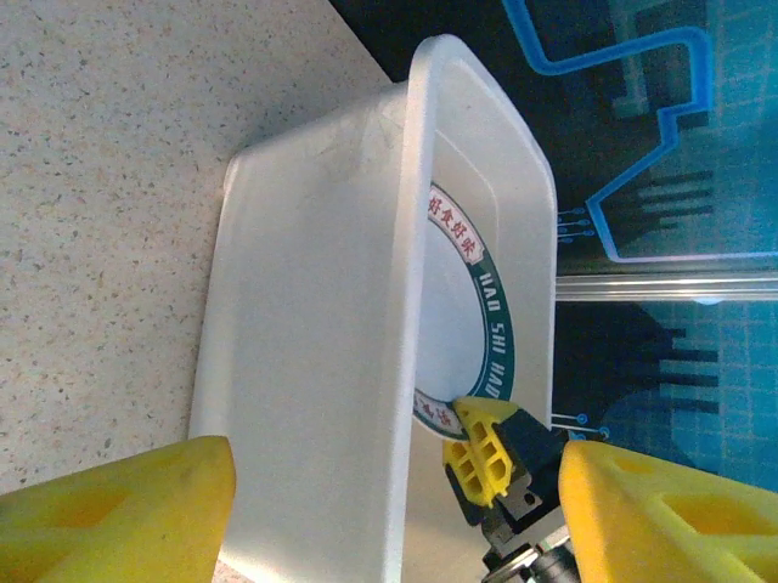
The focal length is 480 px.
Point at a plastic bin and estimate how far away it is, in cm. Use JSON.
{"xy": [306, 367], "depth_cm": 24.9}
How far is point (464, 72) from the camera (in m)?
0.260
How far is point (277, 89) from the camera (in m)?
0.381
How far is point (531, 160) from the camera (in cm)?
36.0
